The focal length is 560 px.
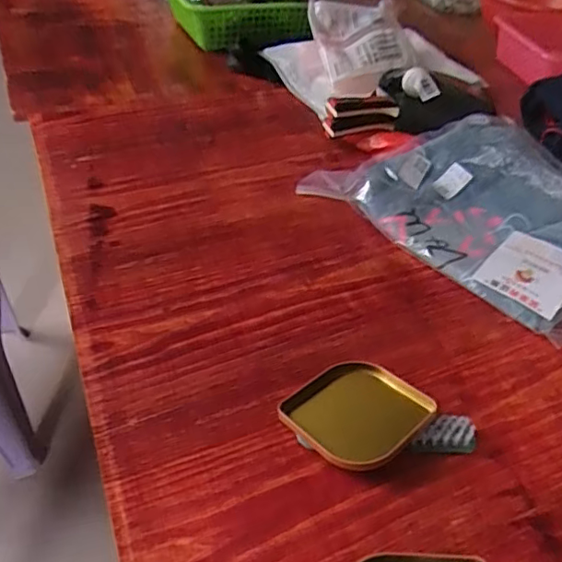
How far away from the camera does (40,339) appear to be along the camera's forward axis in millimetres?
1175

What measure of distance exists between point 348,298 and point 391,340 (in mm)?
66

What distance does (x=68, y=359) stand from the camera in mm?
1177

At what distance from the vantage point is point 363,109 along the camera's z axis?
0.79 metres

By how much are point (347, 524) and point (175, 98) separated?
682 millimetres

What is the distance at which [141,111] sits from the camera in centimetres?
83.6

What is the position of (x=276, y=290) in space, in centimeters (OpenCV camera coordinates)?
(-0.4, 1.1, 59.1)

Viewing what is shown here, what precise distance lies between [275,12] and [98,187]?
526 mm

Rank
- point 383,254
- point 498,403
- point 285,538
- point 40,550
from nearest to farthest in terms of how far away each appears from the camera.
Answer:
point 285,538
point 498,403
point 383,254
point 40,550

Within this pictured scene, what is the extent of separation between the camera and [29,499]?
2.974 feet

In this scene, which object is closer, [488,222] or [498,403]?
[498,403]

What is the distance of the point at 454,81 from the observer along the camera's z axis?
35.50 inches

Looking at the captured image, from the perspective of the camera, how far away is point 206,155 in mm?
771

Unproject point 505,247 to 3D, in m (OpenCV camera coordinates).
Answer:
(0.255, -0.038, 0.632)

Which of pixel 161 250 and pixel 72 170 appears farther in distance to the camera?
pixel 72 170

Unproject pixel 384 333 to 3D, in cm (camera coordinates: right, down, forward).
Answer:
(10.4, 5.2, 55.7)

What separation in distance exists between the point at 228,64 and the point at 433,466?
78.4 cm

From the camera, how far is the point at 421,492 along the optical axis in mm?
436

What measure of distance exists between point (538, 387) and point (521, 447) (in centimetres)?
7.4

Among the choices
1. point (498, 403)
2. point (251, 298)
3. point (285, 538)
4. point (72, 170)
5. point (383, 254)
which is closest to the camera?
point (285, 538)

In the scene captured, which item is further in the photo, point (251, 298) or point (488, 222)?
point (488, 222)

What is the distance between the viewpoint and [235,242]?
2.105 feet

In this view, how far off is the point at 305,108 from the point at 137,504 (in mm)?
657
